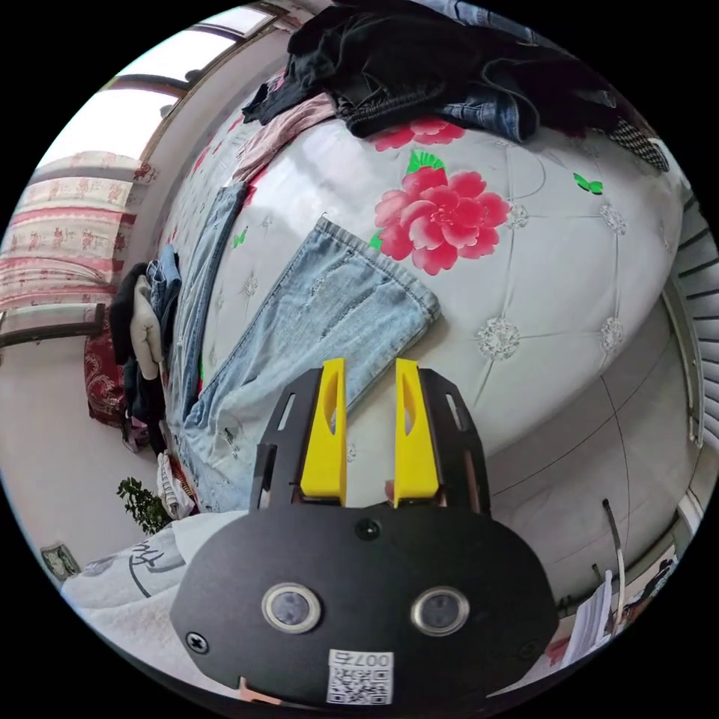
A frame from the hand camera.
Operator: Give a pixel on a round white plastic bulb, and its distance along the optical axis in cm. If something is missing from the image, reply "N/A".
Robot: N/A
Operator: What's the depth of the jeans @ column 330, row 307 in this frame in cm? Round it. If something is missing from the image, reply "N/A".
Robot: 23
